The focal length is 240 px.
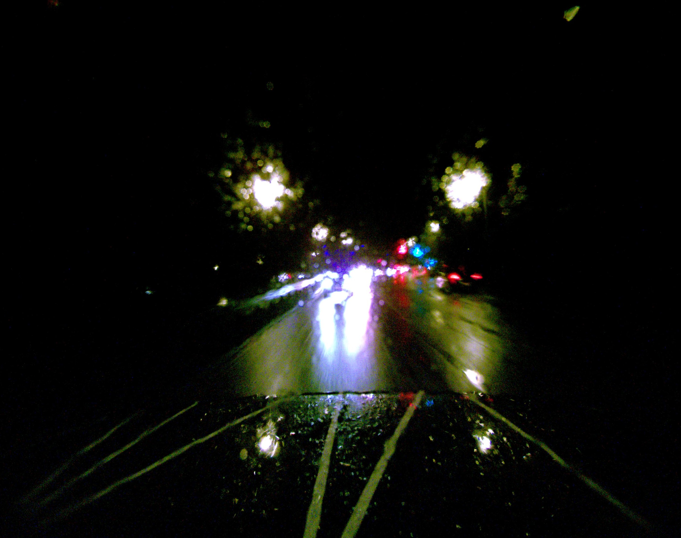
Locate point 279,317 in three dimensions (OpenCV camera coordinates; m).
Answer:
(-2.01, 1.49, 7.76)

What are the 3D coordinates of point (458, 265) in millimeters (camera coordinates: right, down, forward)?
(18292, -919, 37454)

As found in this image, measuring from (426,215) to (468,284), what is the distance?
95.9 feet

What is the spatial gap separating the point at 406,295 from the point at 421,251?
123ft

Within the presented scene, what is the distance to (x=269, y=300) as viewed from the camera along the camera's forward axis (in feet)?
26.5

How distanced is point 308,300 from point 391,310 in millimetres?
4398

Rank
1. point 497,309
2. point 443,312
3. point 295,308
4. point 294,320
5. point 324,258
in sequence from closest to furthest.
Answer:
1. point 294,320
2. point 443,312
3. point 295,308
4. point 497,309
5. point 324,258

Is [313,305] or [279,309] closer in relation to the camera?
[279,309]

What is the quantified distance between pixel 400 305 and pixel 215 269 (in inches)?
323

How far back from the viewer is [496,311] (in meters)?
21.7

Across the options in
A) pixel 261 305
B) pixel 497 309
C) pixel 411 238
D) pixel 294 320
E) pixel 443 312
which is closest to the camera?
pixel 261 305

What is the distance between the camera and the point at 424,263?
185 feet

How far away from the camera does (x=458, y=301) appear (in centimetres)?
1094

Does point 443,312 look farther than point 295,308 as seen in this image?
No

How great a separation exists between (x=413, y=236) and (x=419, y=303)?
48890 millimetres

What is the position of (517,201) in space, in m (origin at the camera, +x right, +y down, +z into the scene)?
(15.00, -5.99, 20.46)

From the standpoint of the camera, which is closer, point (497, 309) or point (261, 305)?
point (261, 305)

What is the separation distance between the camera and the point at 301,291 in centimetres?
1419

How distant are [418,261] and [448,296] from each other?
46.0 meters

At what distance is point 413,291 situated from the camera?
52.6ft

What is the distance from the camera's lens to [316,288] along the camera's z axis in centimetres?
1792

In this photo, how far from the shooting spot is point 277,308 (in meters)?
9.10

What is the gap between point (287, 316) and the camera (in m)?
8.20
